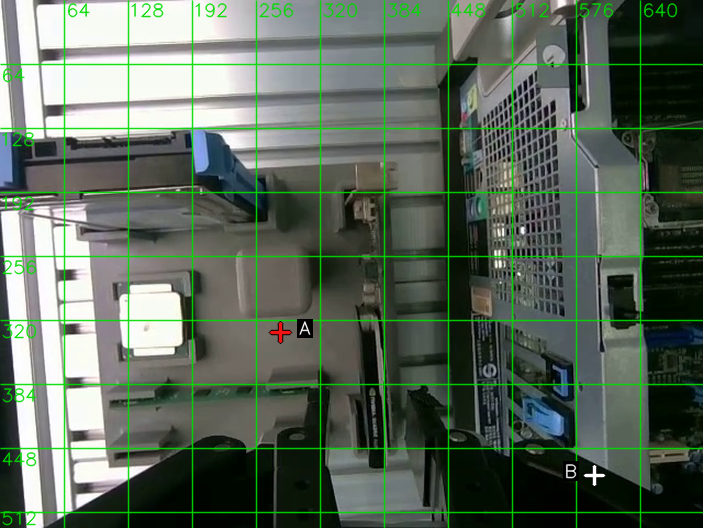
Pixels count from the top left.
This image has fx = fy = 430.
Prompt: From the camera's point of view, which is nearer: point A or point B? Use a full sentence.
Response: Out of point A and point B, closest to the camera is point B.

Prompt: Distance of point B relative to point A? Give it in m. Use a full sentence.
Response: Measured point to point, point A and point B are 0.25m apart.

